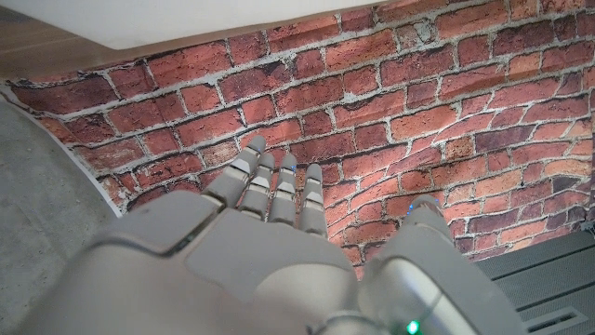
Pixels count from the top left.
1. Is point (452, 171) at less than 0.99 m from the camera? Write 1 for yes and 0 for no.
1
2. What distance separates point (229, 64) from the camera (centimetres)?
51.6 cm
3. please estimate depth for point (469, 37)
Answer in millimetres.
532 mm
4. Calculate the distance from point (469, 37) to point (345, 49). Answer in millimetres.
318 mm
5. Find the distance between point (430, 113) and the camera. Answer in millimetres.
572 mm
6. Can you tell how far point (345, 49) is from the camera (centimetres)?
53.9 cm
